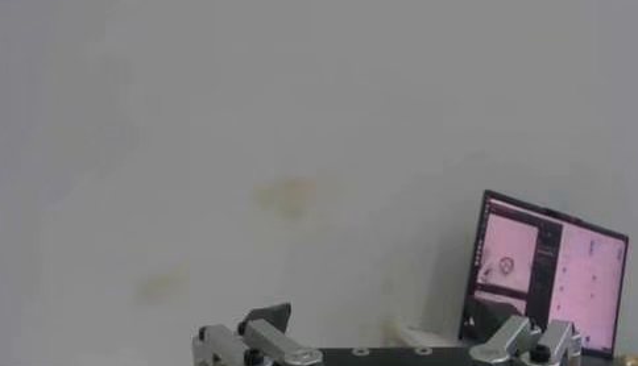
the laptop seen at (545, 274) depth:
29.3 in
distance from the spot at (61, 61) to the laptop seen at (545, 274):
33.2 in
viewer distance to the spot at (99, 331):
26.1 in
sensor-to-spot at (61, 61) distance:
26.0 in
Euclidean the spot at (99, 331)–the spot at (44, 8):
18.3 in
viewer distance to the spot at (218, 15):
28.2 in
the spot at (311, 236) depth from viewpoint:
29.3 in
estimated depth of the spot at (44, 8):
26.0 in
